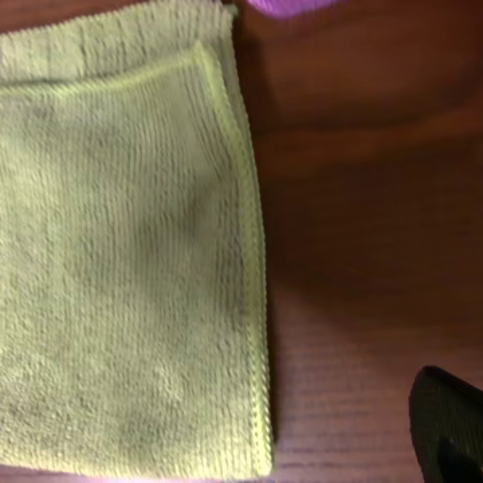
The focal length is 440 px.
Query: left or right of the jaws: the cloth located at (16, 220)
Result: Left.
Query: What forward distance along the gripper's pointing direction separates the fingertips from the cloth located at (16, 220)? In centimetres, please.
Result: 8.0 centimetres.
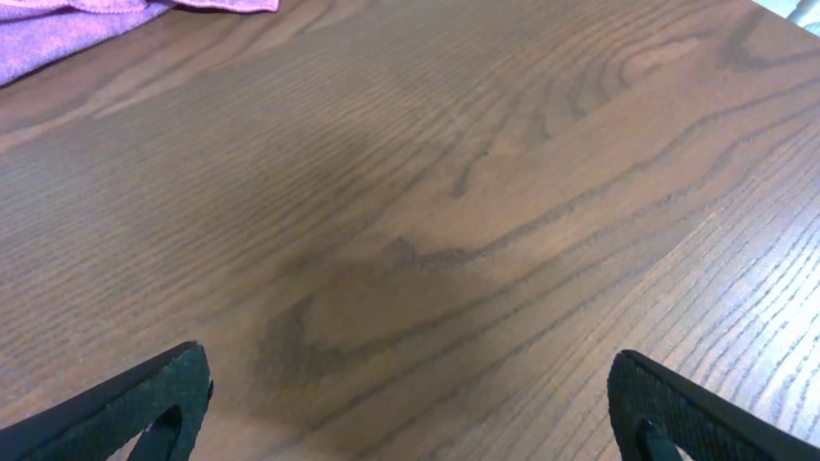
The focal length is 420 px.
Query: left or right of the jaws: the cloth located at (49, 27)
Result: Left.
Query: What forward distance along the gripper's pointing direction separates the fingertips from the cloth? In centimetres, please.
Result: 22.7 centimetres.
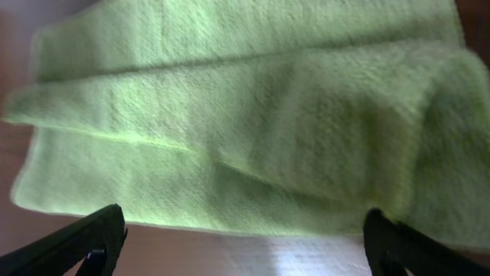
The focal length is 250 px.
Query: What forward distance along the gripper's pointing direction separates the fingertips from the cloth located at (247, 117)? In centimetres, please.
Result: 4.2 centimetres.
